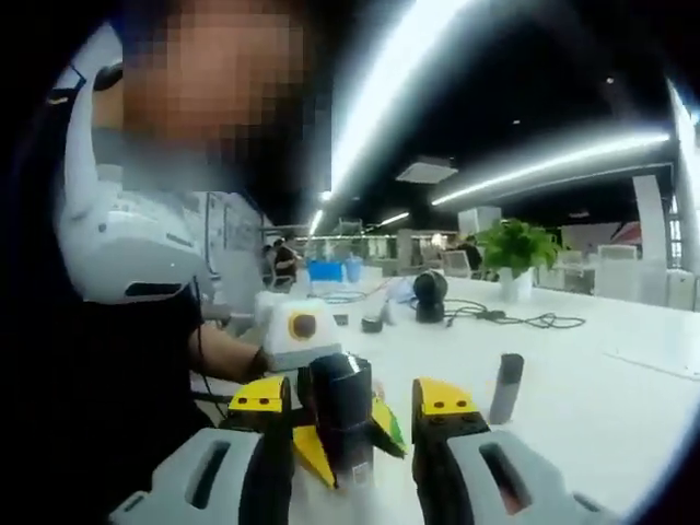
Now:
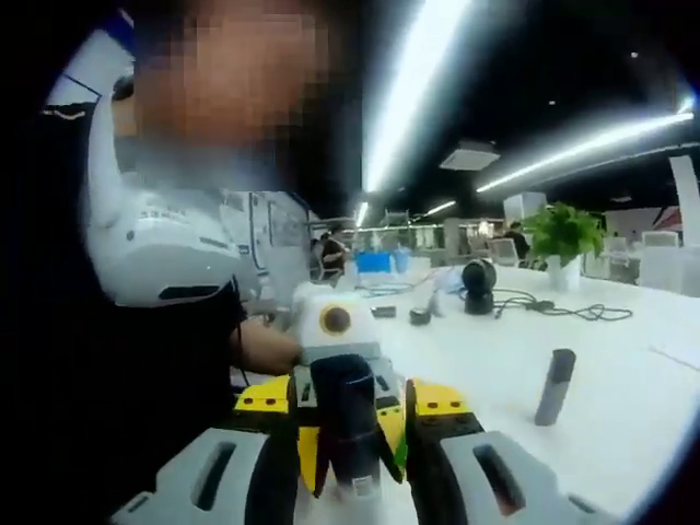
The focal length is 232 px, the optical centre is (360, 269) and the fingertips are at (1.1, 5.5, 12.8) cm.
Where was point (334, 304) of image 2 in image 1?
[301, 311]
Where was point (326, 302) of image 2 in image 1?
[293, 309]
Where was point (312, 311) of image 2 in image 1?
[280, 317]
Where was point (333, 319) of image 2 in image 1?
[300, 325]
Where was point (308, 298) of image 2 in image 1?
[276, 304]
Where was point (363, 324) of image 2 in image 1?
[328, 330]
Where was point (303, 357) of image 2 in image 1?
[270, 363]
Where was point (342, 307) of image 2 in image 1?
[309, 314]
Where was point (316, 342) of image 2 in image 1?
[284, 348]
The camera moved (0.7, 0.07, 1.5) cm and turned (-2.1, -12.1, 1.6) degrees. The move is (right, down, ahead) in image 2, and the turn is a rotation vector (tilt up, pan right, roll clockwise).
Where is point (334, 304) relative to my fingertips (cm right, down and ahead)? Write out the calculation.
Match in image 1: (301, 311)
Lens distortion: too large to triangulate
Depth ≈ 20.5 cm
Right of the camera = (x − centre x) × depth ÷ focal length = (334 − 360) × 20.5 ÷ 232 = -2.3 cm
Down from the camera = (y − centre y) × depth ÷ focal length = (304 − 269) × 20.5 ÷ 232 = 3.1 cm
Offset = (right, down, depth) − fingertips = (-2.3, 3.1, 20.5) − (1.1, 5.5, 12.8) = (-3.4, -2.4, 7.7) cm
Between the fingers? no
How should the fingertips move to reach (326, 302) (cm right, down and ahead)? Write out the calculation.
Match in image 1: (293, 309)
Lens distortion: too large to triangulate
Depth ≈ 20.5 cm
Right of the camera = (x − centre x) × depth ÷ focal length = (326 − 360) × 20.5 ÷ 232 = -3.0 cm
Down from the camera = (y − centre y) × depth ÷ focal length = (302 − 269) × 20.5 ÷ 232 = 2.9 cm
Offset = (right, down, depth) − fingertips = (-3.0, 2.9, 20.5) − (1.1, 5.5, 12.8) = (-4.1, -2.6, 7.7) cm
Between the fingers? no
